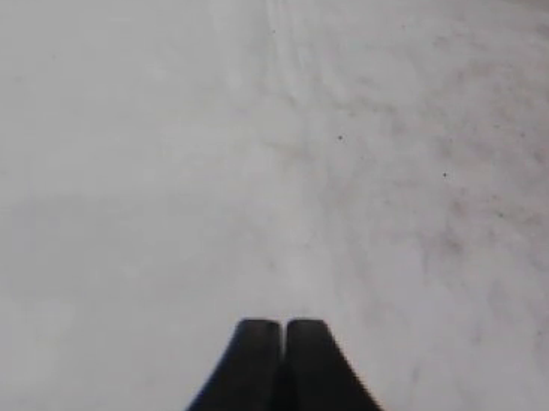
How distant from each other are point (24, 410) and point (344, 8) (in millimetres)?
227

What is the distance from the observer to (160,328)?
223 millimetres

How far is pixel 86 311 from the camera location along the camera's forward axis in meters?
0.22

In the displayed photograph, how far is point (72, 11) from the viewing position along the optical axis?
0.30m

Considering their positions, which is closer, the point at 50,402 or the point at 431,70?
the point at 50,402

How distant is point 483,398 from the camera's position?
233 millimetres

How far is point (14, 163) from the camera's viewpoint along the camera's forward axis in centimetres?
24.6

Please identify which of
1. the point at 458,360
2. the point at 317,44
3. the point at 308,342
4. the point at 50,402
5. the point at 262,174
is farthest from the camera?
the point at 317,44

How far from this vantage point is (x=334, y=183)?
27.3 cm

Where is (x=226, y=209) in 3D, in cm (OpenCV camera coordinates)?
(-1.7, 0.2, 25.5)

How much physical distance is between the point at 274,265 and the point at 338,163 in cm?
5.6

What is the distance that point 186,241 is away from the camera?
0.24m

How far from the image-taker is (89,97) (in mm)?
272

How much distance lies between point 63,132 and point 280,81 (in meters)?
0.09

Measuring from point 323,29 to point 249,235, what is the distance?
12.3 cm

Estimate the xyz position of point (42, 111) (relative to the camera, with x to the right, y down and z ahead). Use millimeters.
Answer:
(-83, -34, 263)

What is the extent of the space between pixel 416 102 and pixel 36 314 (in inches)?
6.99

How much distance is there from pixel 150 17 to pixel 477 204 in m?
0.15

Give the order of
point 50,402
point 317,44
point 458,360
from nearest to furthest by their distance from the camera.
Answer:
point 50,402, point 458,360, point 317,44

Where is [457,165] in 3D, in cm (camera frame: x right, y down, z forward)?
(7.3, -1.6, 29.4)

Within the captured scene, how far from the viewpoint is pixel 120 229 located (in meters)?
0.24

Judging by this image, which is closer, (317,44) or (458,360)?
(458,360)

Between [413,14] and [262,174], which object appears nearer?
[262,174]
